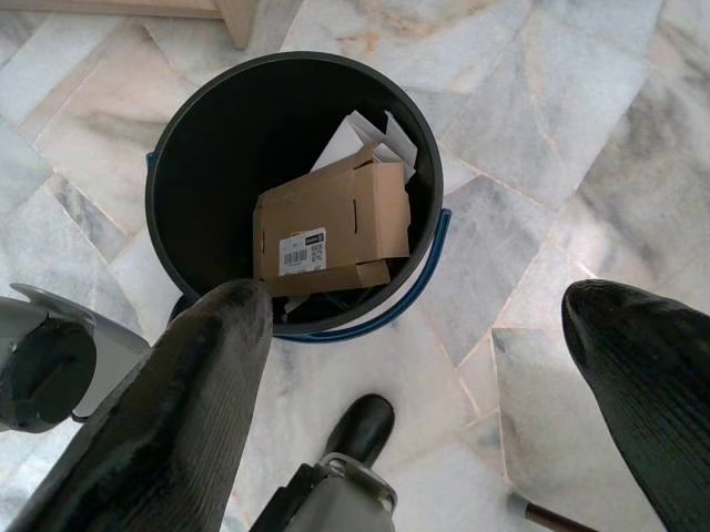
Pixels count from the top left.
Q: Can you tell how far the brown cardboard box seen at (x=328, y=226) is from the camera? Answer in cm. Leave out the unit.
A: 52.4
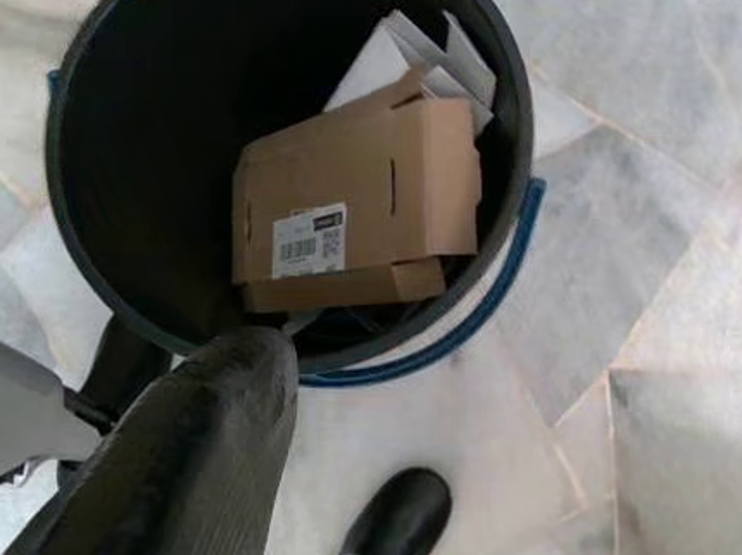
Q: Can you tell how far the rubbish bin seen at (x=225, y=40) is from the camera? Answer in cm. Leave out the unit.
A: 48.9
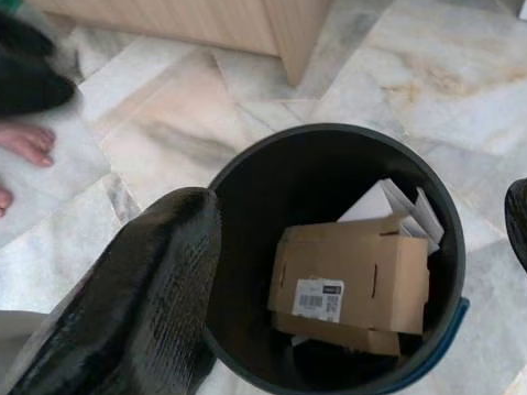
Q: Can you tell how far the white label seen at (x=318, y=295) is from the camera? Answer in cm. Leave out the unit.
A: 57.6
